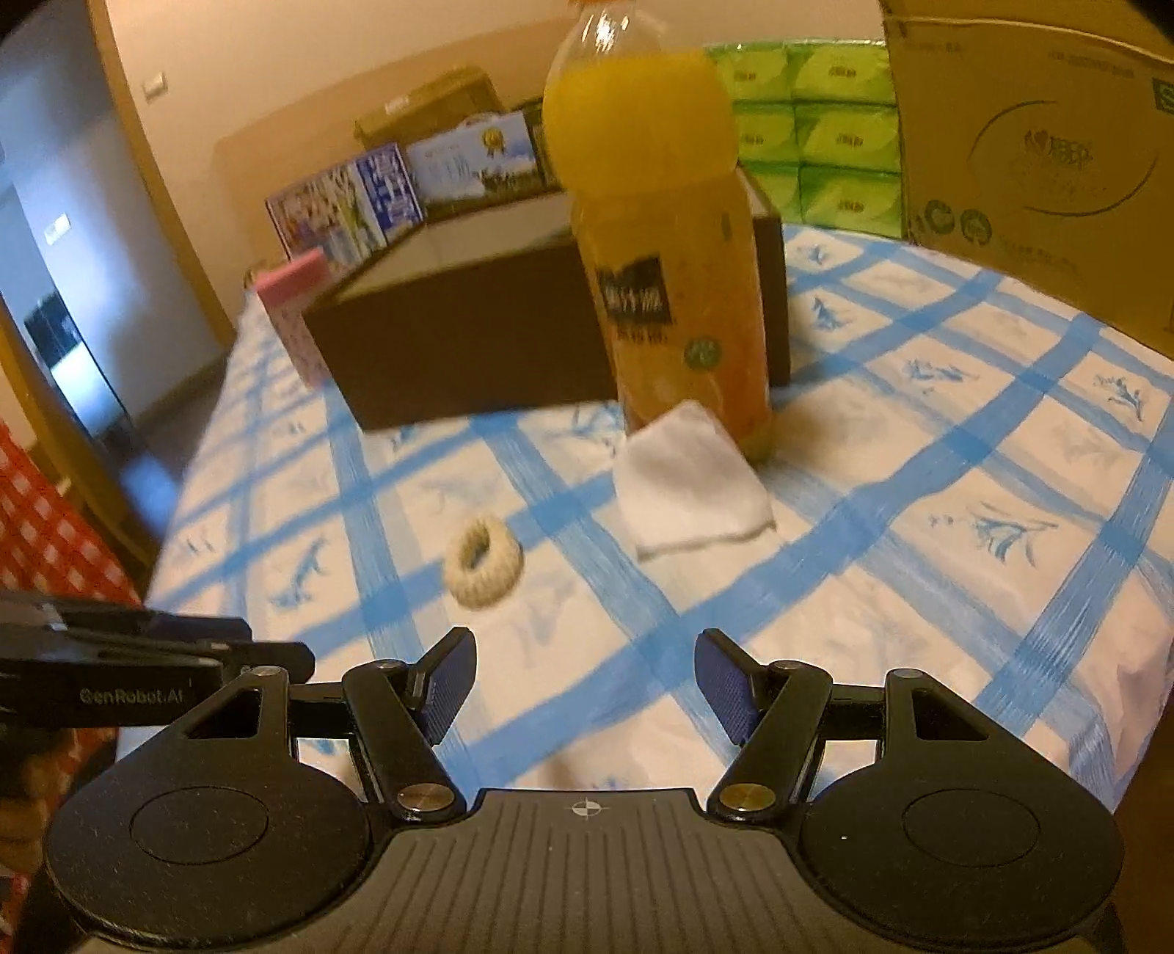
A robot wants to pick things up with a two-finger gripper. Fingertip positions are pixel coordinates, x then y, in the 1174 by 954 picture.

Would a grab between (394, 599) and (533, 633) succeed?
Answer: No

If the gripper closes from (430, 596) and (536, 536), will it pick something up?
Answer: Yes

